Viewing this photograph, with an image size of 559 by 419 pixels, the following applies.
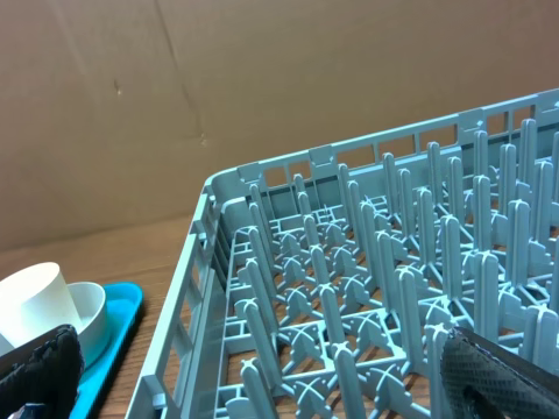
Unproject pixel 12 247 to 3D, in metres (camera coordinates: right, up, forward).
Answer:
(-0.518, -0.074, 0.701)

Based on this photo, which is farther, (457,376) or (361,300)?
(361,300)

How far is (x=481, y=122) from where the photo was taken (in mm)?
447

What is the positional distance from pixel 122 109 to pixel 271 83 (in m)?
0.237

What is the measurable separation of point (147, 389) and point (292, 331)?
14.7 centimetres

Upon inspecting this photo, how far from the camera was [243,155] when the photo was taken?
1.997 feet

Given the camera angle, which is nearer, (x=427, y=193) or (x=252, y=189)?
(x=427, y=193)

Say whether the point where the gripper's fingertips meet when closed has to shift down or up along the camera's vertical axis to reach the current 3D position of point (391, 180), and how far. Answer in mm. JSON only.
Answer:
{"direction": "up", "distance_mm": 69}

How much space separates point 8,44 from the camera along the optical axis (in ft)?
1.755

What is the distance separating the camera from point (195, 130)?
1.938 ft

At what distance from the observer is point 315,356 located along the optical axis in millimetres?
309

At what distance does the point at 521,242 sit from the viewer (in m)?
0.313

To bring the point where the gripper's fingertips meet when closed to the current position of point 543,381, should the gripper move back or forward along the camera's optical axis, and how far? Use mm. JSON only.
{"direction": "back", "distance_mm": 27}

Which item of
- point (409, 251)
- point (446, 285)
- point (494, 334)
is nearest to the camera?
point (494, 334)

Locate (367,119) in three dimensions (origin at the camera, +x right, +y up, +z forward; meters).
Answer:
(0.133, 0.137, 0.580)

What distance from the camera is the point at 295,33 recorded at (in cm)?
52.8

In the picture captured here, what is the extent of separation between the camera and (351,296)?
353mm

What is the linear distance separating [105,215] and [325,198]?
0.405 meters

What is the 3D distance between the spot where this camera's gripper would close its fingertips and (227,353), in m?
0.258

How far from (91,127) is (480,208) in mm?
557

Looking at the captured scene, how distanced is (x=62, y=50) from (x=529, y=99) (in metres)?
0.621

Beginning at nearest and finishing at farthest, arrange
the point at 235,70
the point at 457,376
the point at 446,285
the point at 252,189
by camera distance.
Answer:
the point at 457,376 → the point at 446,285 → the point at 252,189 → the point at 235,70

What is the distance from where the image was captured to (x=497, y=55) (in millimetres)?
538

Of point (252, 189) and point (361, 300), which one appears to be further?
point (252, 189)

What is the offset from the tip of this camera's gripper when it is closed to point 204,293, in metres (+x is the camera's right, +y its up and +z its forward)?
(-0.060, -0.039, 0.230)

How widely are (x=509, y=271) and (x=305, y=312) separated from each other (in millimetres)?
178

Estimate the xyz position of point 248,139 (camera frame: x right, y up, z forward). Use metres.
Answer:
(-0.049, 0.111, 0.597)
